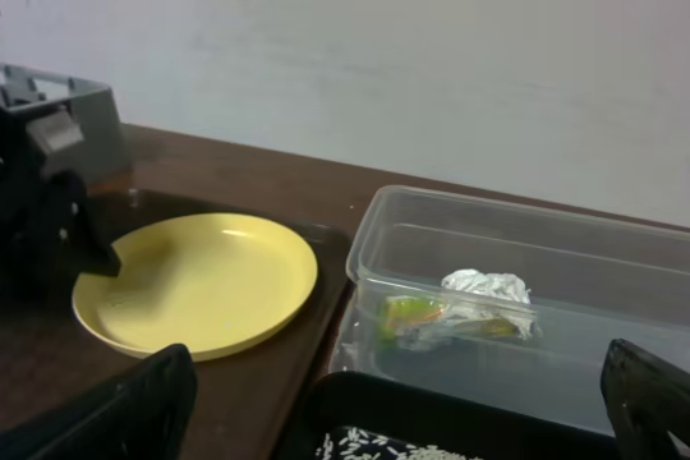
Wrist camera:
Question: How far should the hand move laterally to line up with the yellow plate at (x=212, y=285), in centimetres? Answer in JSON. Count right as positive.
Answer: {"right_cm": -15.5}

Question: How far must you still advance to be level with the yellow plate, in centimetres? Answer in JSON.
Answer: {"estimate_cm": 23.3}

